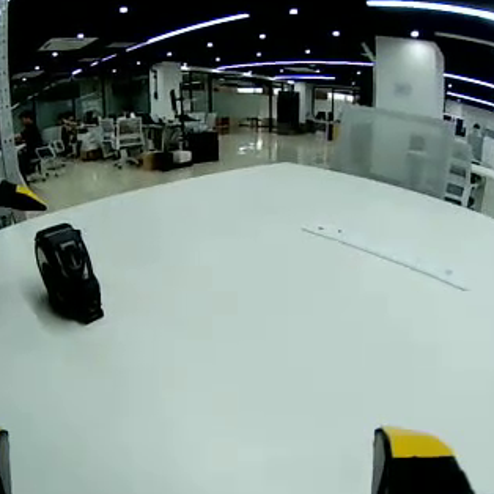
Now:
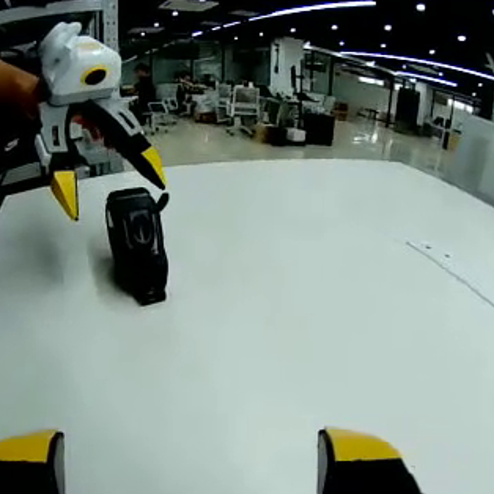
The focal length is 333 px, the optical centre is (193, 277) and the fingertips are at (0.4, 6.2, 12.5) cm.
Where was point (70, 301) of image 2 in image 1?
[14, 333]
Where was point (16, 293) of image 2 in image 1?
out of view
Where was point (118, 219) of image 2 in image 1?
[50, 252]
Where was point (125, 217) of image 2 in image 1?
[56, 249]
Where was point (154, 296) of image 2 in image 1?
[95, 313]
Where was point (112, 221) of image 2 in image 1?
[44, 255]
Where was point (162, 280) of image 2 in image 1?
[97, 300]
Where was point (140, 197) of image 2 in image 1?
[64, 231]
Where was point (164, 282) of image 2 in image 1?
[99, 301]
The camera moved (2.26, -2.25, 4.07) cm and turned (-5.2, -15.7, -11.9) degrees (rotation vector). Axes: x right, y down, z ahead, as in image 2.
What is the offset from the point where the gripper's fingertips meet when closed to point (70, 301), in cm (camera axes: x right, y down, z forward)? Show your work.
Same point in image 1: (14, 333)
Lens distortion: too large to triangulate
Estimated depth ≈ 30.3 cm
Right of the camera ≈ -11.8 cm
Down from the camera ≈ 2.2 cm
Offset = (right, down, depth) - fingertips = (-11.8, 2.2, 30.3) - (0.4, 6.2, 12.5) = (-12.2, -4.0, 17.8) cm
Between the fingers? no
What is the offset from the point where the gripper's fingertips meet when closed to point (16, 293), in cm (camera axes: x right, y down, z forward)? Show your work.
Same point in image 1: out of view, so can't triangulate
Estimated depth ≈ 31.2 cm
Right of the camera ≈ -18.4 cm
Down from the camera ≈ 1.6 cm
Offset = (right, down, depth) - fingertips = (-18.4, 1.6, 31.2) - (0.4, 6.2, 12.5) = (-18.8, -4.6, 18.7) cm
Between the fingers? no
